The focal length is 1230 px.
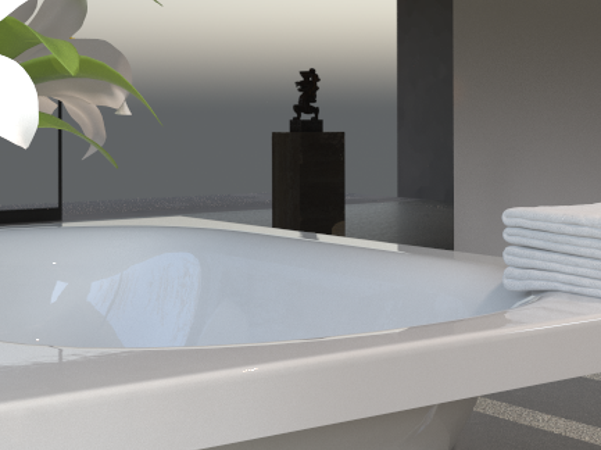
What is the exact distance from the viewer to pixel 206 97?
4.97m

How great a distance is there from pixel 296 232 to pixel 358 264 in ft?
1.52

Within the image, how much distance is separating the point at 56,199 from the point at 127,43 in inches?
25.9

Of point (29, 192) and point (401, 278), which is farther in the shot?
point (29, 192)

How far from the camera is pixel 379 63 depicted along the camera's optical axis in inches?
215

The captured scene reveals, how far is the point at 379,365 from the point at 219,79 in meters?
3.56

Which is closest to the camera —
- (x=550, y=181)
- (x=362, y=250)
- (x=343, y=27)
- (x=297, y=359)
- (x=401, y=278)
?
(x=297, y=359)

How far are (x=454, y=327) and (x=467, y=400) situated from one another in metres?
0.33

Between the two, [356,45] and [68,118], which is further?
[356,45]

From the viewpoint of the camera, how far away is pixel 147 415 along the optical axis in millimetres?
1372

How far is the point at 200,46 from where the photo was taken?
16.2 ft

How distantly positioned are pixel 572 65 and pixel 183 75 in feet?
7.39

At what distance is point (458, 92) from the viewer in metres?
5.74

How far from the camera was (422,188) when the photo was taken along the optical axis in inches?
223

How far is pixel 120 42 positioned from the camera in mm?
4738

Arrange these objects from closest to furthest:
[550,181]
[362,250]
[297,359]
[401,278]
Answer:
[297,359] < [401,278] < [362,250] < [550,181]

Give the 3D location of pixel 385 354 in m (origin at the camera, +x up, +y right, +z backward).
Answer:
(-0.16, 0.11, -1.56)

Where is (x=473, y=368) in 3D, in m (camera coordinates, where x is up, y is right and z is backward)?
(-0.19, 0.23, -1.65)

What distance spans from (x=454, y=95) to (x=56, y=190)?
2021 millimetres

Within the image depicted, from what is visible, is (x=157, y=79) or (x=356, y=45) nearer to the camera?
(x=157, y=79)

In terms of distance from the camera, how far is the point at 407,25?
5.54 meters

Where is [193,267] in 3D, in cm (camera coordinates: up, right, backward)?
(-10, -27, -311)

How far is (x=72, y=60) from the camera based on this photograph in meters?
0.94
